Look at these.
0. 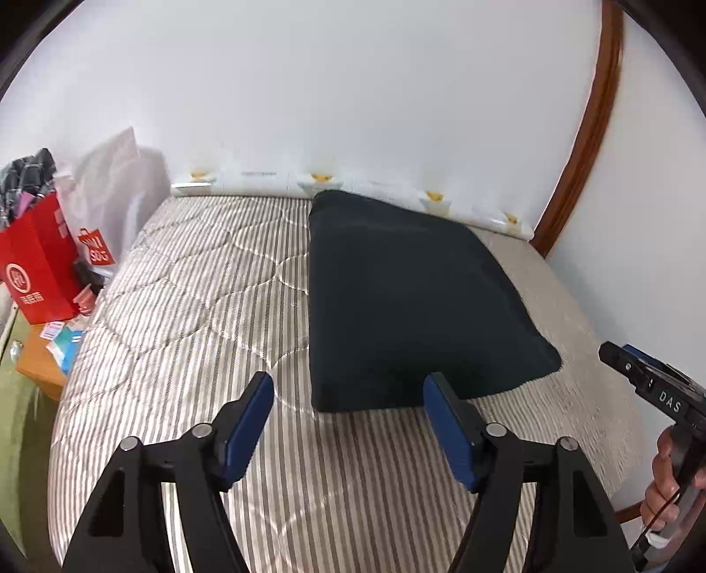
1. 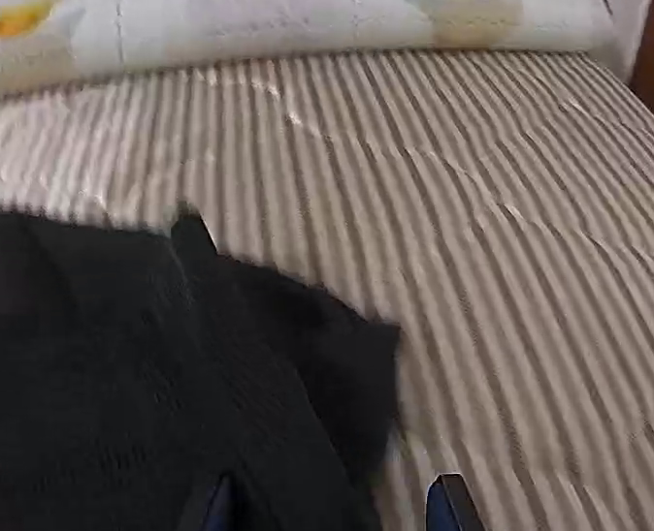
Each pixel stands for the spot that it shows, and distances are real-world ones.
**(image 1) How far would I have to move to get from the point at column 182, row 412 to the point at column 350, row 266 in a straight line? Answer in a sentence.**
They're about 8.1 cm apart.

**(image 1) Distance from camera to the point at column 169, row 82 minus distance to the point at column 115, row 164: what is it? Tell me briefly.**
Just about 4.8 cm.

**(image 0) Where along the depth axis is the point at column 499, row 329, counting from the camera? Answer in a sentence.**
It's about 24.5 cm away.

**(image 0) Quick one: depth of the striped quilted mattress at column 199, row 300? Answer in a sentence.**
That's 27.9 cm.

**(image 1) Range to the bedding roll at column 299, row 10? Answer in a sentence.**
That's 29.8 cm.

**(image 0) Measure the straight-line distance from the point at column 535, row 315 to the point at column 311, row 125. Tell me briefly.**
About 51.9 cm apart.

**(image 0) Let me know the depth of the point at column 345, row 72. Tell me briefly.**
Maybe 36.2 cm.

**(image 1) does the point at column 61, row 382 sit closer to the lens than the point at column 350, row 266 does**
yes

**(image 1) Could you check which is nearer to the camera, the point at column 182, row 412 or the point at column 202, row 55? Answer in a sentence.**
That's the point at column 182, row 412.

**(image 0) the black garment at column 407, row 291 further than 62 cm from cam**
no

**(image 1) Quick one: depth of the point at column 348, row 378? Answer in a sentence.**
It's 16.7 cm away.

